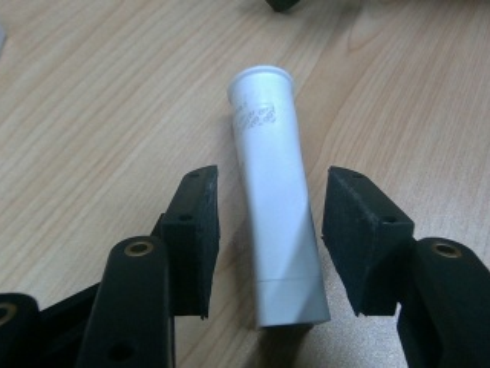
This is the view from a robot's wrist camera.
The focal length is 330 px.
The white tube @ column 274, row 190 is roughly 1.7 cm across.
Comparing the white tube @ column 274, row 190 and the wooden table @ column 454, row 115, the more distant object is the wooden table.
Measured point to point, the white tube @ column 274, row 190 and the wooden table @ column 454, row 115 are 10.5 cm apart.
